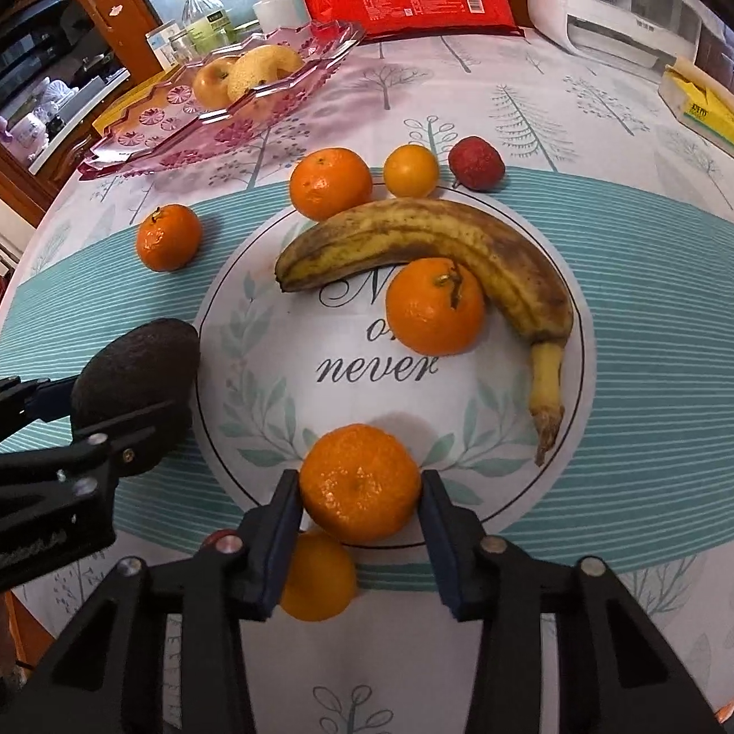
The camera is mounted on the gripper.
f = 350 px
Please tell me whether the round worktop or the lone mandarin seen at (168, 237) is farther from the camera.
The lone mandarin

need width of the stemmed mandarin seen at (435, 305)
~39 mm

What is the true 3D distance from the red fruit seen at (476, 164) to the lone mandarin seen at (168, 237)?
~177 mm

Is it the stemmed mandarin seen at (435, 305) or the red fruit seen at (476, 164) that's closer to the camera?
The stemmed mandarin

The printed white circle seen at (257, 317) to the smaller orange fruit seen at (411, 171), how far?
~111 mm

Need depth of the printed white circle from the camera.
~169 mm

